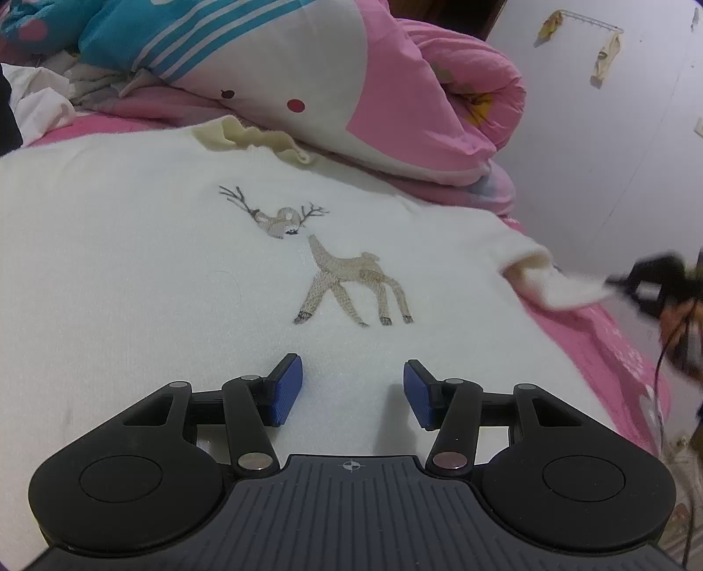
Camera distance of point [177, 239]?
18.9 cm

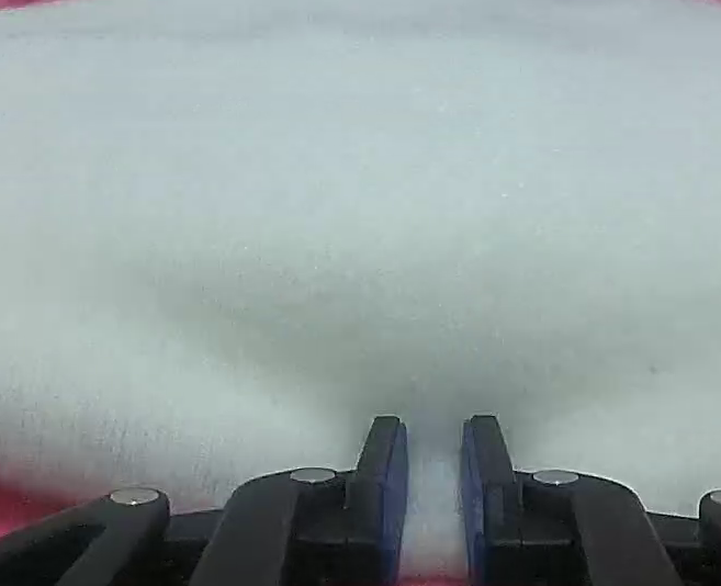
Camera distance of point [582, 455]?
12.7 cm

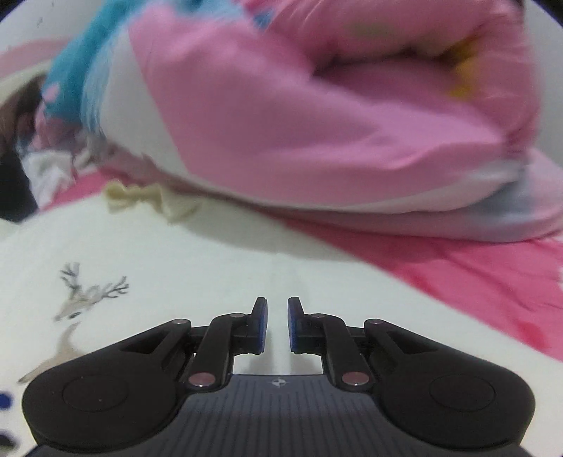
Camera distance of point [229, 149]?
17.8 cm

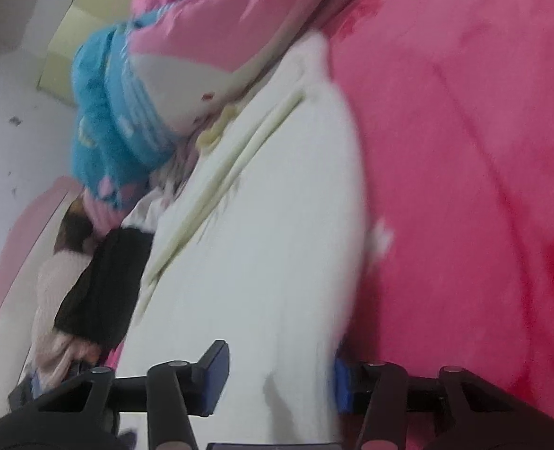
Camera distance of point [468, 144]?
13.7 cm

